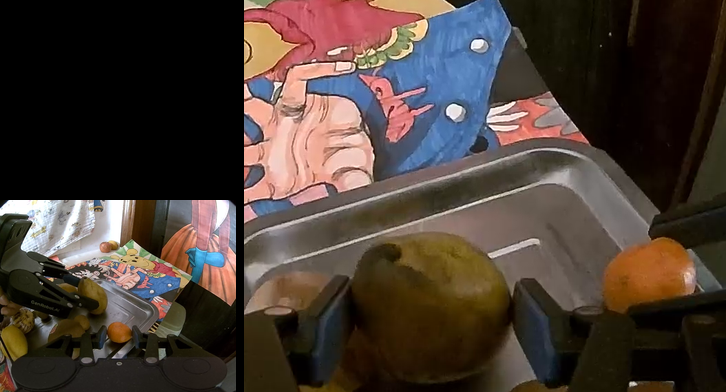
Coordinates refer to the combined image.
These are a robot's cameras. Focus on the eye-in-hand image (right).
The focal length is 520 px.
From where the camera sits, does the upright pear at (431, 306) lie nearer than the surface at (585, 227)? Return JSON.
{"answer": true}

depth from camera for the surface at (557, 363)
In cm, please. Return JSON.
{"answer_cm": 10.7}

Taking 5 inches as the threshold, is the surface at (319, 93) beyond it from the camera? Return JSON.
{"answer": true}

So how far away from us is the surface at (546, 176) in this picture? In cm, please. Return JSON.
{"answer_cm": 26.0}

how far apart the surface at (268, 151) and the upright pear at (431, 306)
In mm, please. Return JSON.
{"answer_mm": 181}

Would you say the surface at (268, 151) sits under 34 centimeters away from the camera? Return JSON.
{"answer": true}

